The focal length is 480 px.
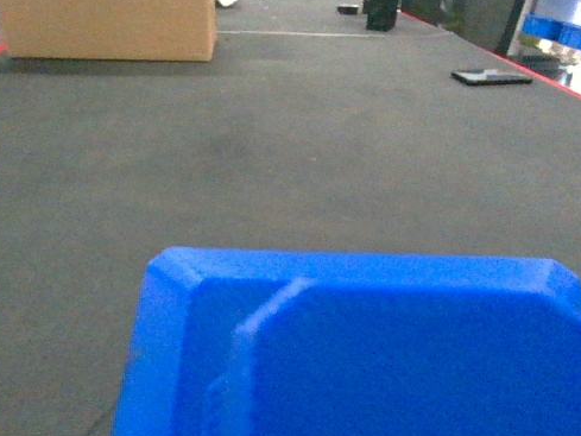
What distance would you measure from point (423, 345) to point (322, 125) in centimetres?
76.0

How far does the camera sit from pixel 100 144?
69.5cm

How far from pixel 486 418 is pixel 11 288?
452mm

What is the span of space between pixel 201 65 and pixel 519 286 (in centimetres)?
110.1

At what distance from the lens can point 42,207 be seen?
1.774 feet

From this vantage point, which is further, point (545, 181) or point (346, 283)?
point (545, 181)

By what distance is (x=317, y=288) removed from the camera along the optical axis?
0.063 metres

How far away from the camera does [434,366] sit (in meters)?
0.065

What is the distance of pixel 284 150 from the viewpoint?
0.708 m

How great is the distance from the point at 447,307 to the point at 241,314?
0.032 meters

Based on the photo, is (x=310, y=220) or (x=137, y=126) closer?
(x=310, y=220)

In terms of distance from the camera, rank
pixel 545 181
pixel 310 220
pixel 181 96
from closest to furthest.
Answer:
1. pixel 310 220
2. pixel 545 181
3. pixel 181 96

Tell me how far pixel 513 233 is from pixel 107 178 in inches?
19.28

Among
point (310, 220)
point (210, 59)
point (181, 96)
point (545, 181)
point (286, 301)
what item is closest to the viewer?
point (286, 301)

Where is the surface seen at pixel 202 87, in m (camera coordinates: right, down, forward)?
(-0.175, -0.261, 0.951)

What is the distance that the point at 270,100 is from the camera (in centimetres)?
89.8

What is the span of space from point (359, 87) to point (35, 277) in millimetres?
756

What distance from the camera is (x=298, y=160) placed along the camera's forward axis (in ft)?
2.218

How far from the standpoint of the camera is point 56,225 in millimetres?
510

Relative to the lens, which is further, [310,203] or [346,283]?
[310,203]

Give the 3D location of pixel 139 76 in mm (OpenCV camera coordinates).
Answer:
(-316, -297, 995)

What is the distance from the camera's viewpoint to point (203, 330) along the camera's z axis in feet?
0.252

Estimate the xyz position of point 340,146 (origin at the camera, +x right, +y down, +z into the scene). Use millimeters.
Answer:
(75, -108, 727)
